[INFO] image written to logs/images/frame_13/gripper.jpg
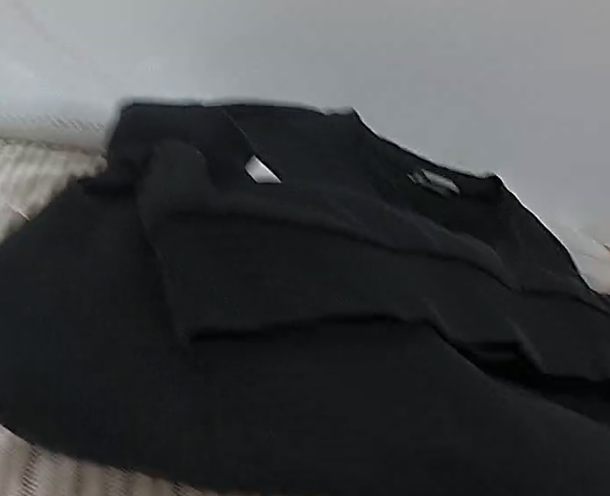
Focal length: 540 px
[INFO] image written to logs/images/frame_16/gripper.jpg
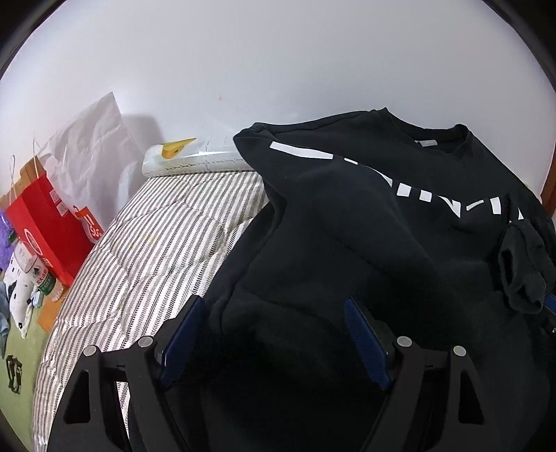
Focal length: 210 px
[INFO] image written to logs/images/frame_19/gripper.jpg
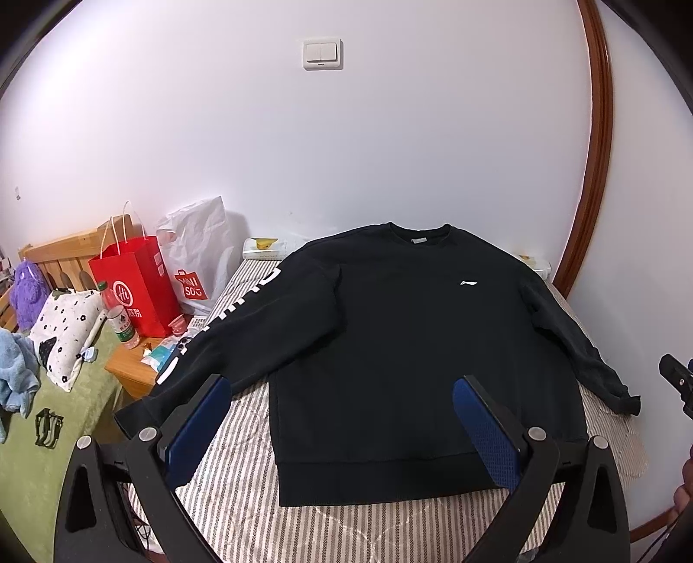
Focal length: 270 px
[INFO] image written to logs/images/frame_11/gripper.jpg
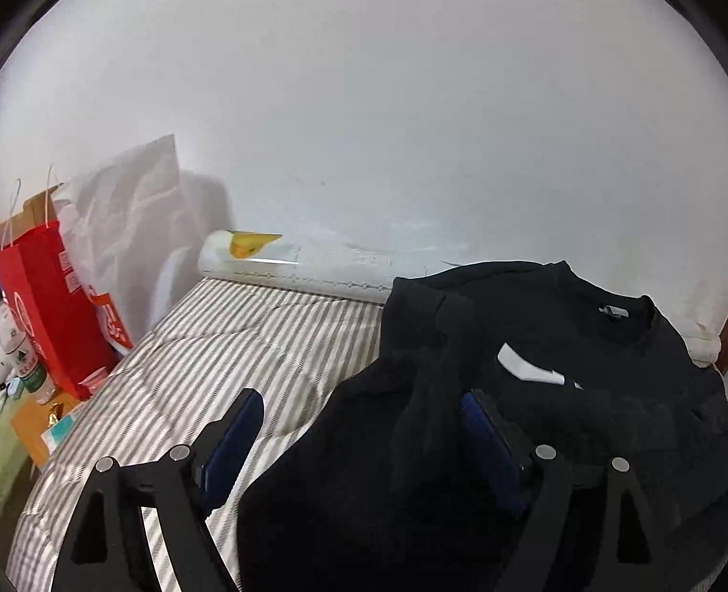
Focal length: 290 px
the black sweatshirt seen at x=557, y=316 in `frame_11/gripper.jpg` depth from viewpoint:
22 centimetres.
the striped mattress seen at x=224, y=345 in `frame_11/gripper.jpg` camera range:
21 centimetres.
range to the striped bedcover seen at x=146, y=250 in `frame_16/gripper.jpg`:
18 centimetres.
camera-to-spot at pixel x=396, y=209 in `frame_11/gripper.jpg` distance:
30 centimetres.
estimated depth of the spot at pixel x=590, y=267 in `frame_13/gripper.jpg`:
54 centimetres.
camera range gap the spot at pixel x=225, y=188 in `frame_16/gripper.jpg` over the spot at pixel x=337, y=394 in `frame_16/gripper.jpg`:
15 centimetres.
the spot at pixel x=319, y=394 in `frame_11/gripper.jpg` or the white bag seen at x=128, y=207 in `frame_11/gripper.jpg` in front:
The spot at pixel x=319, y=394 in `frame_11/gripper.jpg`.
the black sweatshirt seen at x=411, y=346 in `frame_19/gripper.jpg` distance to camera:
41 centimetres.
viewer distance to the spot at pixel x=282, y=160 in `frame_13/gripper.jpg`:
36 centimetres.
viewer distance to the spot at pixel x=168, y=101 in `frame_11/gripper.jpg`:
26 centimetres.
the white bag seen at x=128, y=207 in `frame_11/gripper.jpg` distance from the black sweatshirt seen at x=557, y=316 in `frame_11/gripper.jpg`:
45 centimetres.
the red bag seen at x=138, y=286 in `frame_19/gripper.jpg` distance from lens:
52 centimetres.
